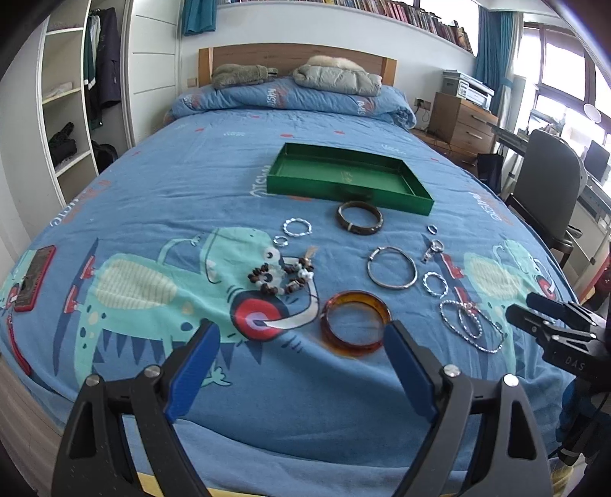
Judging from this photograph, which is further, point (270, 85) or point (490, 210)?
point (270, 85)

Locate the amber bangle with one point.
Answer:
[356,328]

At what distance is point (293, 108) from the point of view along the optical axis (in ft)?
3.889

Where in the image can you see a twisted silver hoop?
(296, 226)

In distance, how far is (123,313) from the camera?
21.3cm

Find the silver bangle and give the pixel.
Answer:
[392, 267]

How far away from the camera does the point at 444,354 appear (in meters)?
0.207

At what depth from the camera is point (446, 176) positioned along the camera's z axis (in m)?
0.615

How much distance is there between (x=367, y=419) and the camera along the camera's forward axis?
165mm

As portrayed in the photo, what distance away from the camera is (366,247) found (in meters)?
0.314

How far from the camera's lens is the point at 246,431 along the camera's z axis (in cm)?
15.8

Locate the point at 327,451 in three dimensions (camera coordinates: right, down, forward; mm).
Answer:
(22, 166, 150)

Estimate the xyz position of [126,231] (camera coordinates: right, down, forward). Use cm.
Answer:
(-29.5, -4.4, 31.0)

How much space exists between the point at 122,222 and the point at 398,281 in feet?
1.496

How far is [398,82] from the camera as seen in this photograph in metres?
1.456

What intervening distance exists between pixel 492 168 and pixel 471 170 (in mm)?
274

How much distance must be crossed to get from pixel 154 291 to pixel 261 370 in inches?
6.29

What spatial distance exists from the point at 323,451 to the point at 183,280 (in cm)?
23.9

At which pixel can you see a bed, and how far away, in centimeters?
[160, 184], 42.4 centimeters

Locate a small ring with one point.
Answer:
(281,241)

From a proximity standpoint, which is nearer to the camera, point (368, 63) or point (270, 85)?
point (270, 85)

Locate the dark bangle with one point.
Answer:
(359, 218)

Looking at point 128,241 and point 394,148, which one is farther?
point 394,148
